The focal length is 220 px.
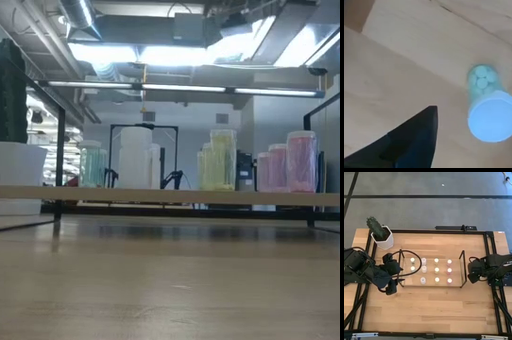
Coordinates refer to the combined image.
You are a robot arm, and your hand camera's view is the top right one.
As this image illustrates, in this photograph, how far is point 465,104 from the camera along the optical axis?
0.172 m

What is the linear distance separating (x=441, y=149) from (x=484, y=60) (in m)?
0.086

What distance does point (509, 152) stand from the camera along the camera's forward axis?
0.598ft

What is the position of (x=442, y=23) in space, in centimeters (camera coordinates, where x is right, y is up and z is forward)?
(1.1, 4.2, 15.3)

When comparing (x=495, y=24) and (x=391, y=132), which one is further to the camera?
(x=495, y=24)

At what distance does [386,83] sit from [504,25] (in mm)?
98

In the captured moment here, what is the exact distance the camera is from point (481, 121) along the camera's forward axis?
0.108m

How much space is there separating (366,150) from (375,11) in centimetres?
11.5

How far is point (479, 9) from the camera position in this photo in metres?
0.144

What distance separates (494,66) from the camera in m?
0.157

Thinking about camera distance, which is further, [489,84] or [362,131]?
[362,131]

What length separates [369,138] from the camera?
19.9 centimetres

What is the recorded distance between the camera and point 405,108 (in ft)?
0.598

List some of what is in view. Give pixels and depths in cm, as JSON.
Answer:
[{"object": "greenish bottle", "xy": [490, 108], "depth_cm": 10.4}]

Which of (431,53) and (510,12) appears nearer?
(510,12)

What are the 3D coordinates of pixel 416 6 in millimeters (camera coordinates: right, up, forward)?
(-7, 53, 151)

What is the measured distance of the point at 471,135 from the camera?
0.182 meters

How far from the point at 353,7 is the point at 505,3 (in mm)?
104
